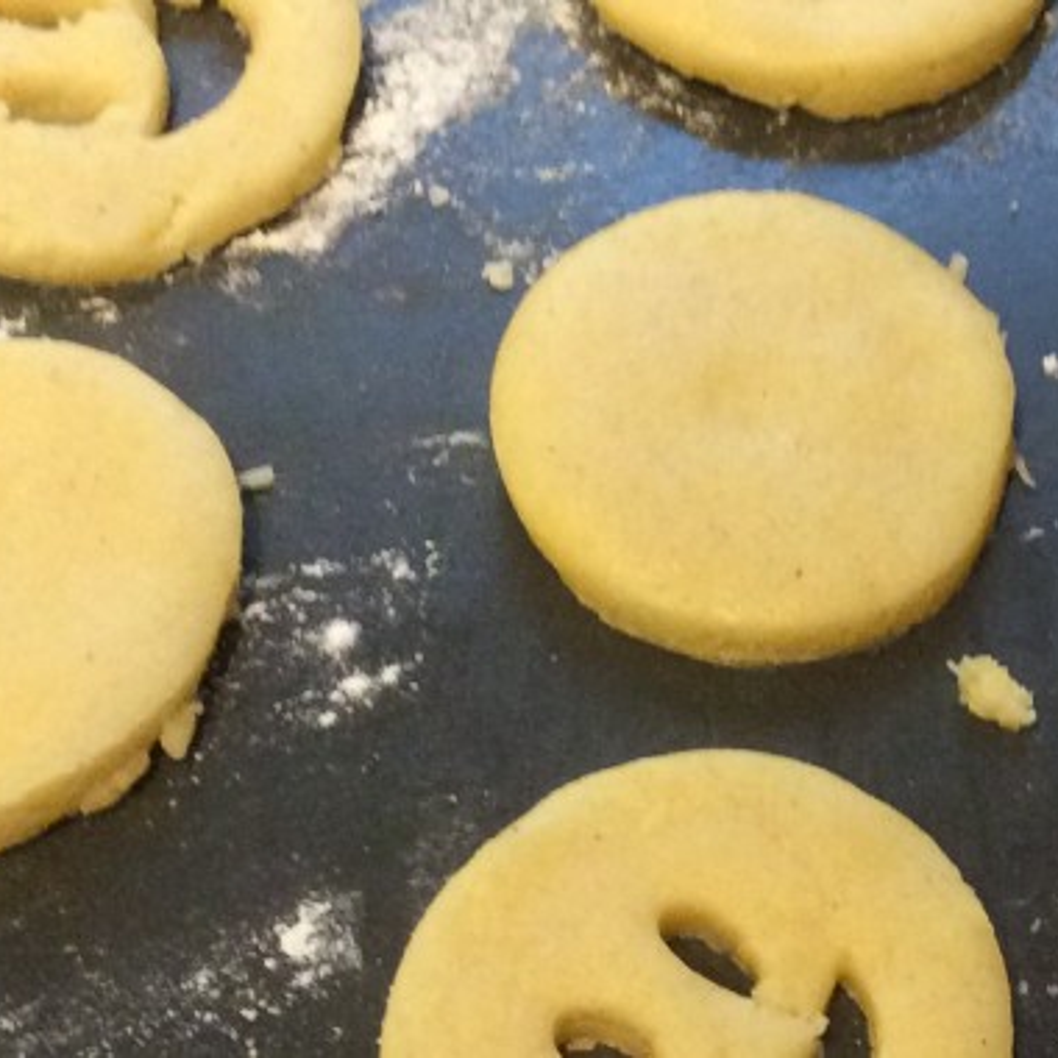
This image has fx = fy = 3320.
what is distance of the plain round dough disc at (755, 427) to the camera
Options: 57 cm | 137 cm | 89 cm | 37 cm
37 cm
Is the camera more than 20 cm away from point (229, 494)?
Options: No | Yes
Yes
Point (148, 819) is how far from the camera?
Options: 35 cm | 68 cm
35 cm
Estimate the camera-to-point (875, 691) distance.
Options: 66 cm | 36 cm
36 cm
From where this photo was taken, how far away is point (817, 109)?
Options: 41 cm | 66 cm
41 cm
